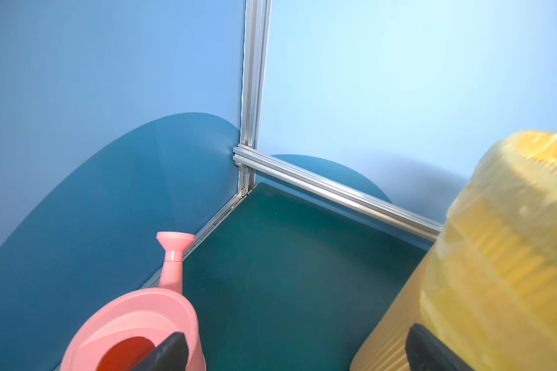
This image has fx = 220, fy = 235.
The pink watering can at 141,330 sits 16.3 centimetres from the gripper's fingertips.
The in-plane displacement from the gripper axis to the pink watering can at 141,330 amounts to 12.8 centimetres left and 8.0 centimetres down.
